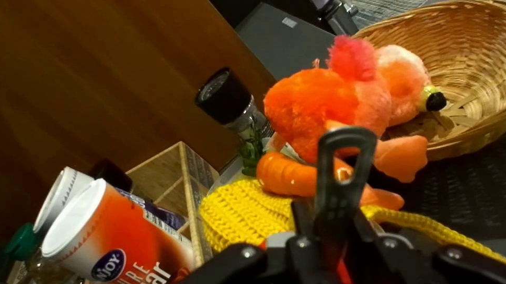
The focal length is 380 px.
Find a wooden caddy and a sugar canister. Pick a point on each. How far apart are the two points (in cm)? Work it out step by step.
Wooden caddy: pixel (198, 177), depth ≈ 50.1 cm
Sugar canister: pixel (131, 243), depth ≈ 31.1 cm
Gap across the image ≈ 6.4 cm
Depth gap = 50.1 - 31.1 = 19.0 cm
Straight-line distance = √(gap across the image² + depth gap²) = √(6.4² + 19.0²) = 20.0 cm
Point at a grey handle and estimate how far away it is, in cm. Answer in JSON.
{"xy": [339, 201], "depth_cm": 14.2}
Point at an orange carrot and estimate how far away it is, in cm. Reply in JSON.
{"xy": [283, 175], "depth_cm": 33.2}
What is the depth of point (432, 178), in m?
0.342
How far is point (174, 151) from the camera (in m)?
0.557
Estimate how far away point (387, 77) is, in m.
0.353
